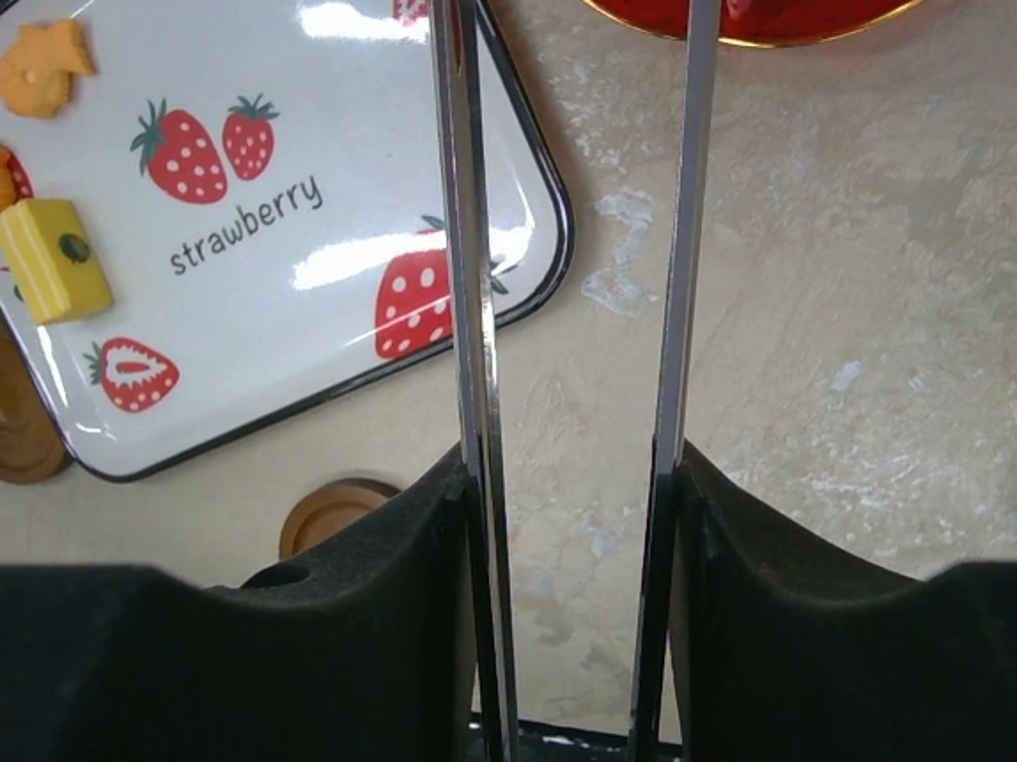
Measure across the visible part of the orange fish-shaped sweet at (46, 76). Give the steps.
Real span ≈ 4.7 cm
Edge pixels: (46, 27), (46, 117)
Span in the image = 117 − 27 = 90 px
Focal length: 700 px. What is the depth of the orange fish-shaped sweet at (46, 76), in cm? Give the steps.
Depth = focal length × real span / span in the image = 700 × 4.7 / 90 = 36.6 cm
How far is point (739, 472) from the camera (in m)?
0.334
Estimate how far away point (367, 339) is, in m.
0.367
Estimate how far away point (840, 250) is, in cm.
30.1
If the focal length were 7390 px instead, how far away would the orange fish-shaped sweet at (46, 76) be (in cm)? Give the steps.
Depth = focal length × real span / span in the image = 7390 × 4.7 / 90 = 385.9 cm
